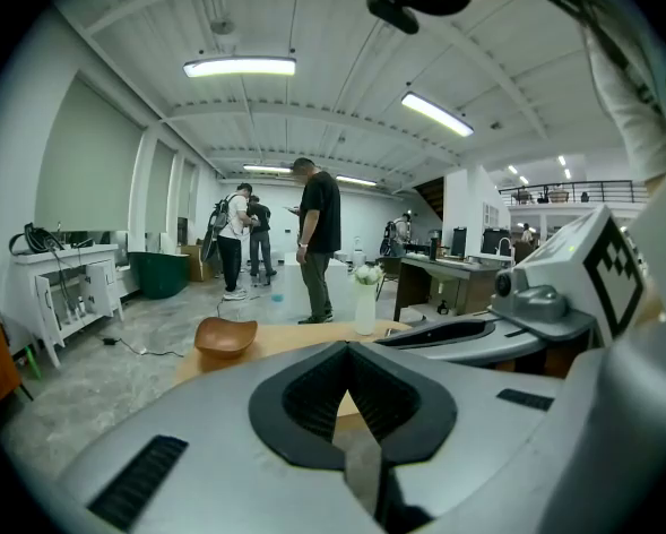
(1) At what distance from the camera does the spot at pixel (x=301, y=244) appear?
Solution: It's roughly 1.25 metres from the lens.
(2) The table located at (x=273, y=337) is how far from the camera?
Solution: Estimated at 0.68 metres.
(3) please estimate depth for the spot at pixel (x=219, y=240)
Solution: Estimated at 2.04 metres.
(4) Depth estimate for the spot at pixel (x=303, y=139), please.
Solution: Its depth is about 2.94 metres.
